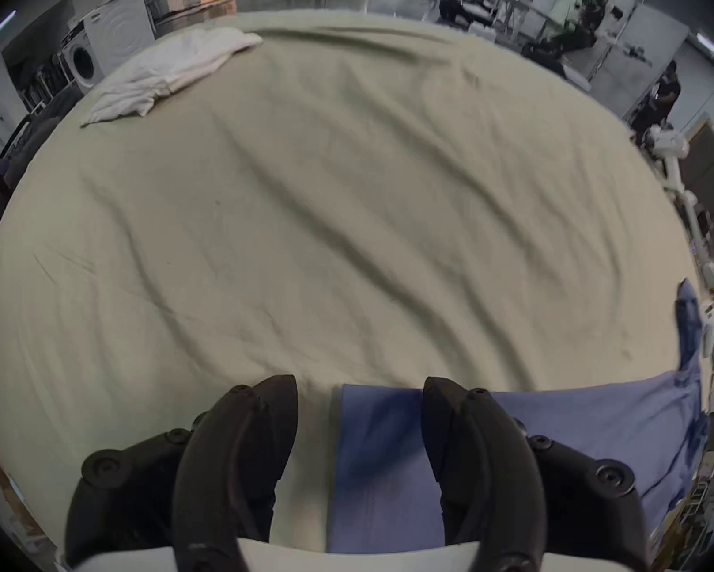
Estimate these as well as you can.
Operator: Which is farther out, the surface at (414, 102) or the surface at (232, 391)?
Robot: The surface at (414, 102).
Operator: Please estimate how far the surface at (440, 422) lies from the surface at (204, 232).
Robot: About 16.5cm.
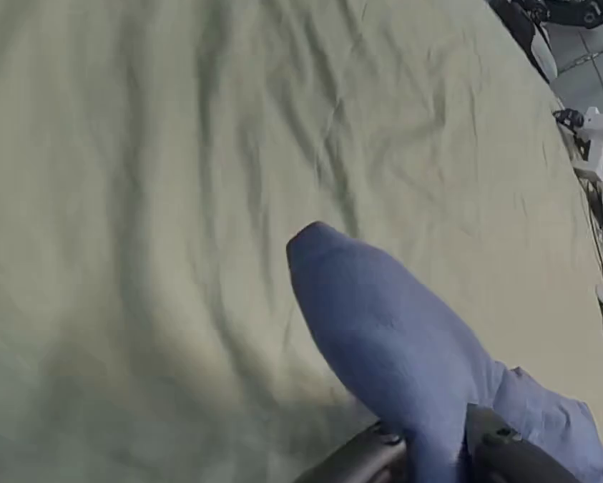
Operator: Which is farther out, the surface at (321, 335) or the surface at (254, 245)?
Robot: The surface at (254, 245).
Operator: Please estimate how far the surface at (283, 129) lies from the surface at (377, 105).
Robot: About 11.7cm.
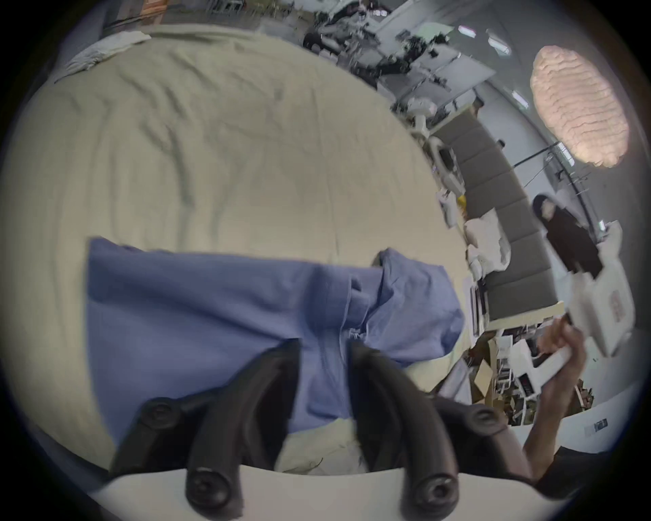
Operator: Which is farther out, the surface at (442, 145) or the surface at (406, 161)?
Robot: The surface at (442, 145).
Operator: Please estimate how far the surface at (406, 161) lies from the surface at (436, 218).
Robot: About 18.1cm.
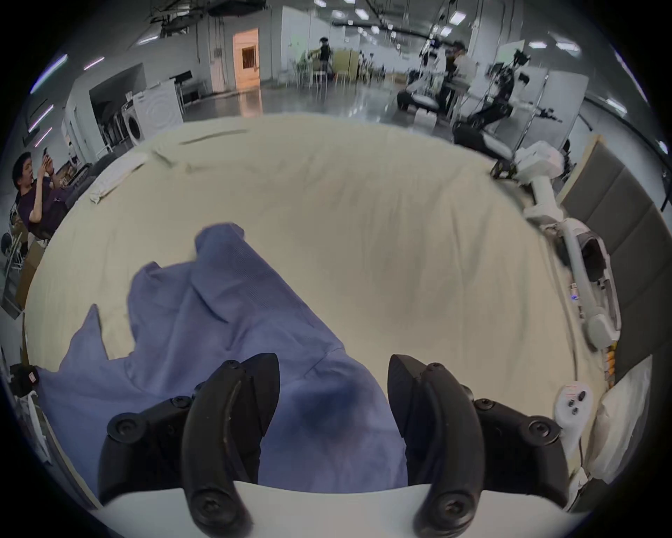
Operator: Which is farther out, the surface at (312, 241) or the surface at (338, 327)?
Robot: The surface at (312, 241).
Operator: Please estimate how far the surface at (272, 98) lies from the surface at (345, 234).
Robot: About 427.1cm.
